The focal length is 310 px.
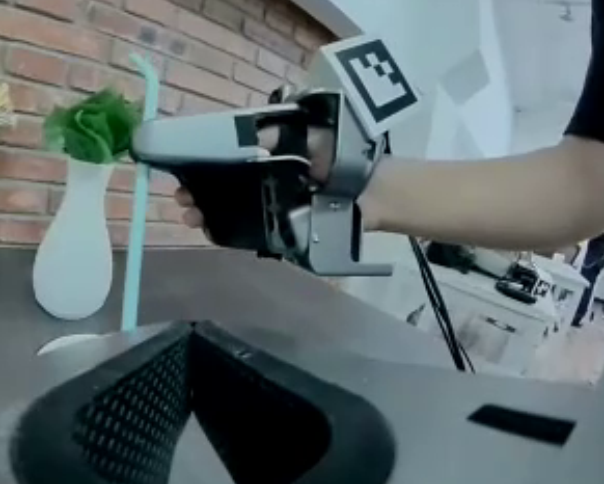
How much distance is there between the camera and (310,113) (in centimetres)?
18.4

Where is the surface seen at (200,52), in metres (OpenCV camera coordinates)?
(-0.201, -0.409, 0.573)

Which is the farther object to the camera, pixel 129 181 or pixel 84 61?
pixel 129 181

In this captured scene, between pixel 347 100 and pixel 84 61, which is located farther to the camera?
pixel 84 61

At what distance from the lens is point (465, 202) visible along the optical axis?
0.25 meters

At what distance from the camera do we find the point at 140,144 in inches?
6.24

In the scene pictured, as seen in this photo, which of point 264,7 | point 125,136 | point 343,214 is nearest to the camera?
point 343,214

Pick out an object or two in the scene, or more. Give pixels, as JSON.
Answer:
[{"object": "straw", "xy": [138, 206]}]

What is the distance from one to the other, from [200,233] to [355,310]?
395 millimetres

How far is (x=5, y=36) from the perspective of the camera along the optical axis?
270mm

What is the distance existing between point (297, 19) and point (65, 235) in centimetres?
83.6

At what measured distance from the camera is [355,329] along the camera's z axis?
0.60 meters

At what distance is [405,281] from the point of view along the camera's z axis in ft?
4.58

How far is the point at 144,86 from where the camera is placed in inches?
19.74

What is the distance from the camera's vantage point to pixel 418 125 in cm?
132.3

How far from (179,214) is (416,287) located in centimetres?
105.3

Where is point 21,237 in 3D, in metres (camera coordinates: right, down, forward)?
(-0.484, 0.016, 0.413)

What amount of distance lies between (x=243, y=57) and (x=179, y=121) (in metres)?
0.64
